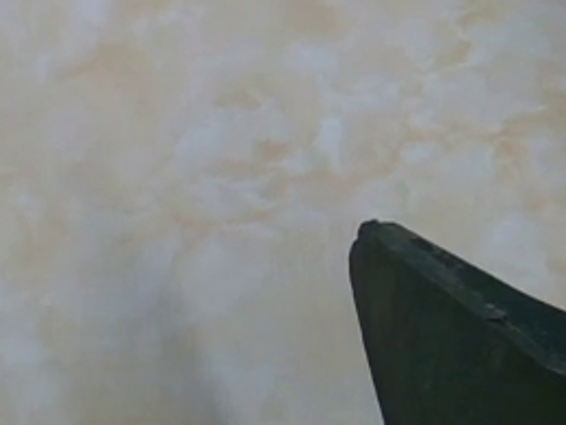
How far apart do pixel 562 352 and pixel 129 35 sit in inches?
7.80

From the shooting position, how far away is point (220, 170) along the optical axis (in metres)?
0.256

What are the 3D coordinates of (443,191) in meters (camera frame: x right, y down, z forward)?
(0.041, -0.006, 0.263)

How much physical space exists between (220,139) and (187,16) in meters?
0.044

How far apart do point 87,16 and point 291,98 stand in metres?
0.066

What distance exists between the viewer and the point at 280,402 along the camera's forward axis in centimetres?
22.9

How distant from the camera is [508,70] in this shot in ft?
0.936

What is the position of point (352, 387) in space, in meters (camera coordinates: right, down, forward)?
(0.015, 0.041, 0.234)

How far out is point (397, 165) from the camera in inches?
10.41

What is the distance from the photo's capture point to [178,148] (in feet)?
0.844

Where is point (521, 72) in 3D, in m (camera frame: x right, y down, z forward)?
(0.068, -0.041, 0.286)

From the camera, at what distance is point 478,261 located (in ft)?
0.835

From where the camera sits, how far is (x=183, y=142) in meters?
0.258

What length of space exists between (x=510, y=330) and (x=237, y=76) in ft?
0.578

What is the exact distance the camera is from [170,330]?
0.764 ft

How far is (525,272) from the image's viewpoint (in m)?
0.255
